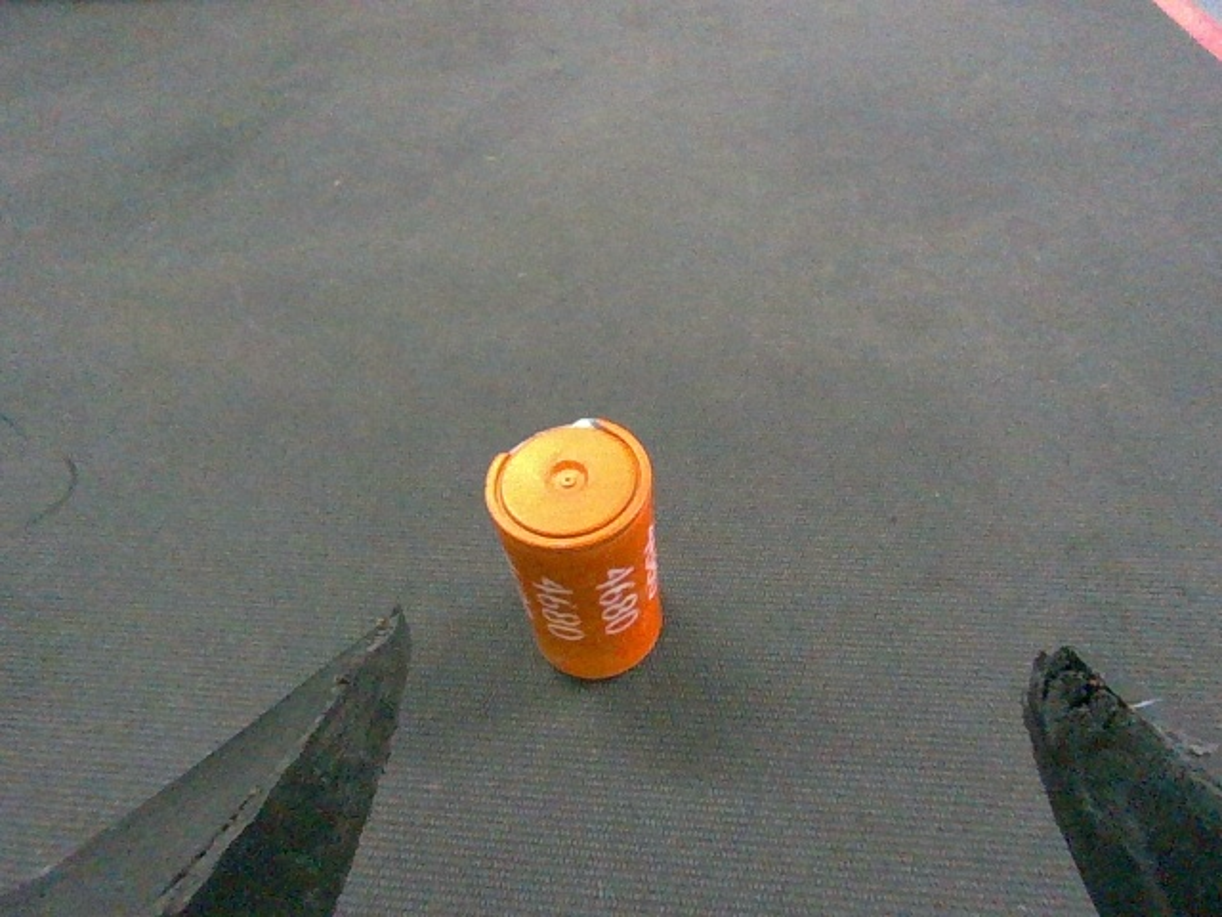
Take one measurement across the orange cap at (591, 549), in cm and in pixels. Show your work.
Real span ≈ 4.1 cm
Opposite edges: (516, 577), (654, 526)
Span in the image = √((654 − 516)² + (577 − 526)²) = 147 px
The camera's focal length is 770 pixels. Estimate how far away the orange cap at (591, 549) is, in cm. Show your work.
Distance = focal length × real span / span in the image = 770 × 4.1 / 147 = 21.5 cm
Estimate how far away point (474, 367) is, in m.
0.379
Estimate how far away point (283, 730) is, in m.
0.078
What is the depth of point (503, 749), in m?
0.245
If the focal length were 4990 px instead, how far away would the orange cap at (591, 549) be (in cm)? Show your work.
Distance = focal length × real span / span in the image = 4990 × 4.1 / 147 = 139.2 cm
